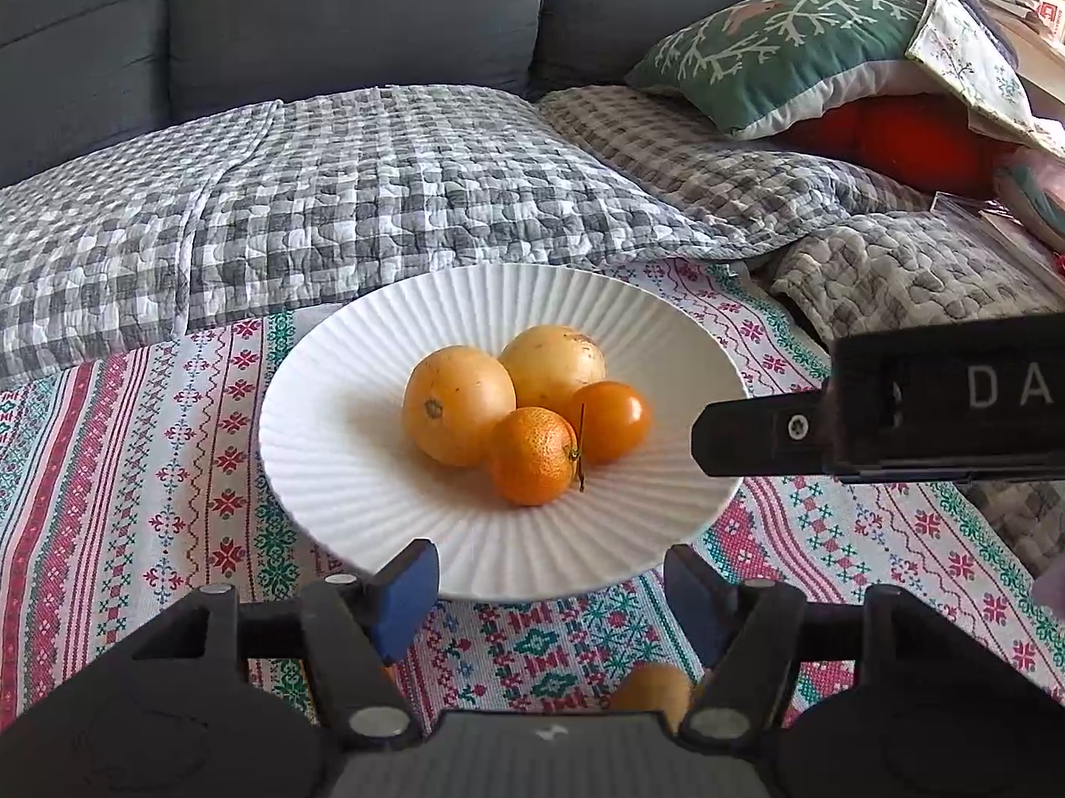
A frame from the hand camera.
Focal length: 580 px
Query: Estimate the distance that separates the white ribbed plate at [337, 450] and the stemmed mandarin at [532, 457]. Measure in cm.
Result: 8.5 centimetres
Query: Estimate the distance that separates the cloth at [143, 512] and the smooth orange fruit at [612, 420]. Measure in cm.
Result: 22.0 centimetres
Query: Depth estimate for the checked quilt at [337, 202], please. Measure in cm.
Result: 35.6 centimetres
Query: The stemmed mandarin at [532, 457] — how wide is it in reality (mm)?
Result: 34 millimetres
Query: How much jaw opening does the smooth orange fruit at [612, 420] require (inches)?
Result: 1.2 inches
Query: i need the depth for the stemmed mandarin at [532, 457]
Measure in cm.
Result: 21.8 centimetres
